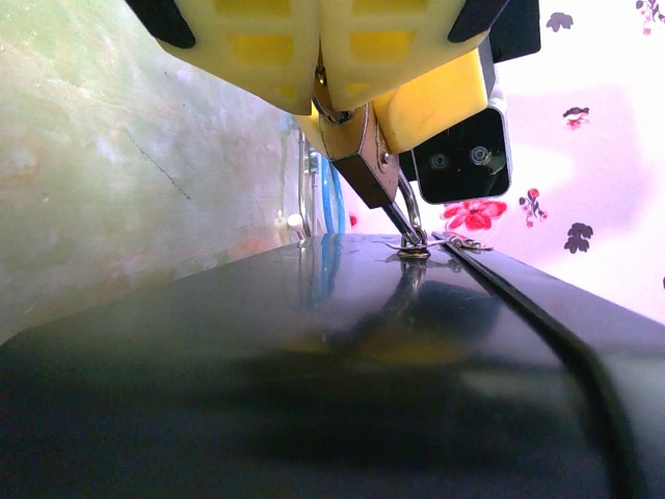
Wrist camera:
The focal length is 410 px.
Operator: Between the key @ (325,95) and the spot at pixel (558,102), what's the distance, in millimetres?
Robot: About 769mm.
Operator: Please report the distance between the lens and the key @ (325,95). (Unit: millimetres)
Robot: About 82mm.
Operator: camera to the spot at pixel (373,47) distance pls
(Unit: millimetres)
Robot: About 72mm.
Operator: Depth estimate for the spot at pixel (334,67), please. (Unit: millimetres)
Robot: About 70mm.
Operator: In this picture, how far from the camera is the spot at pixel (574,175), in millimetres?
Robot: About 713mm.
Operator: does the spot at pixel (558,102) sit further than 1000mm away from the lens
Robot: No.
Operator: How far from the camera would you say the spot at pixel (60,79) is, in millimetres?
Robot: About 115mm.
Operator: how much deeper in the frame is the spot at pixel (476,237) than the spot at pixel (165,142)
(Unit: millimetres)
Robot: About 589mm.
